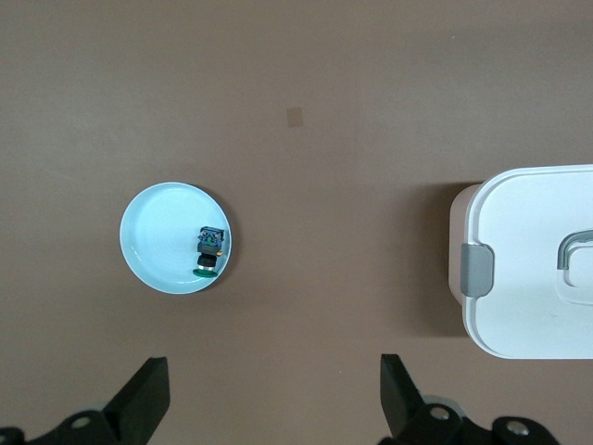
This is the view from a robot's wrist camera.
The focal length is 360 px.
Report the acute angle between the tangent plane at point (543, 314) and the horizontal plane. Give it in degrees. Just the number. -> 1
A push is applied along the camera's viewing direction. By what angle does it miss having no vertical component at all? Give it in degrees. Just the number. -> 82
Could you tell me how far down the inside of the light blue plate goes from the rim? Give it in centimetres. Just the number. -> 1.5
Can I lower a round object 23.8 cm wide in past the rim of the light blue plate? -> No
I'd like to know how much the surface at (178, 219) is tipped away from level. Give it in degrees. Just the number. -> 1
